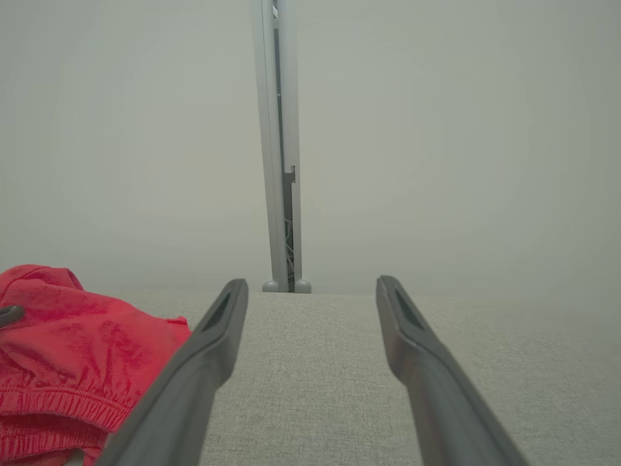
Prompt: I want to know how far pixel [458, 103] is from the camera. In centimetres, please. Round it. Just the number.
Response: 60

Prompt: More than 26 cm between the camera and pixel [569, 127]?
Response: Yes.

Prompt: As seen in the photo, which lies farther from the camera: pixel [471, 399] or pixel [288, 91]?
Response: pixel [288, 91]

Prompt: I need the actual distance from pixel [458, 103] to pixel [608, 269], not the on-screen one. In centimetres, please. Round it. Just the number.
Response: 49

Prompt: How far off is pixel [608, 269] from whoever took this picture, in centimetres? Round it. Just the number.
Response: 67

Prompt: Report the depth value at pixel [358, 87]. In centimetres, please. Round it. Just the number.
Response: 60

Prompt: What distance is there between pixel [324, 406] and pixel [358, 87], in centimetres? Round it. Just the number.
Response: 55

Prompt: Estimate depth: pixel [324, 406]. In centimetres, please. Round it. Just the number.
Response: 24

